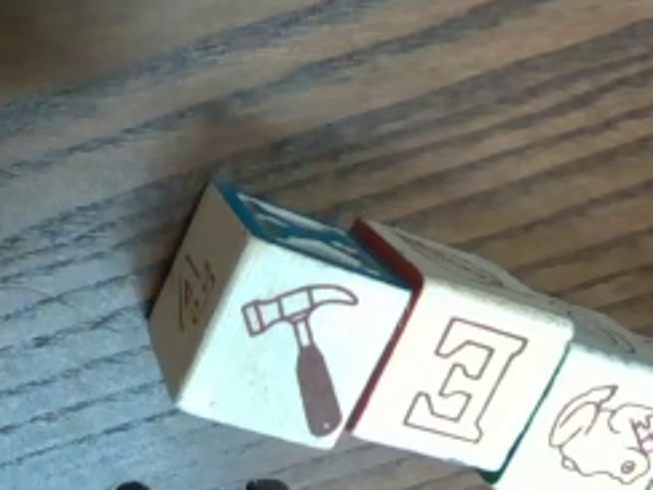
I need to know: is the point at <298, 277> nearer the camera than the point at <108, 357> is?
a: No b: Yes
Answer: b
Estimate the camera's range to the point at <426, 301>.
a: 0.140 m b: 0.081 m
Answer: a
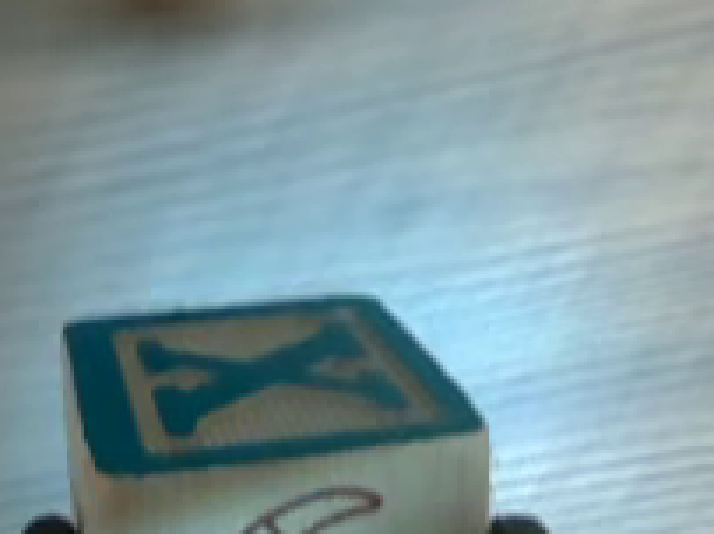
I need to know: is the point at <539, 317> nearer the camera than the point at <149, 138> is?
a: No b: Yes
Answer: a
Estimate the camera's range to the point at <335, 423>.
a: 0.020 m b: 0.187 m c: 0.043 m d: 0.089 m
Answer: d
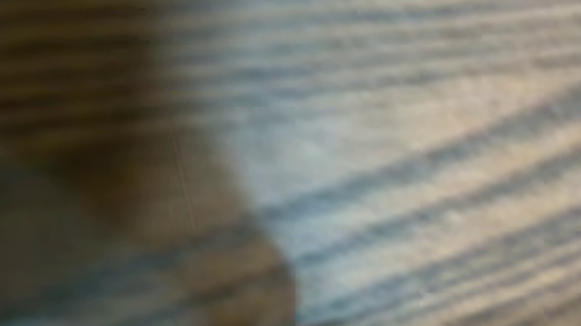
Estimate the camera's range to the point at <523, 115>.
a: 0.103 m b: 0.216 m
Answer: a
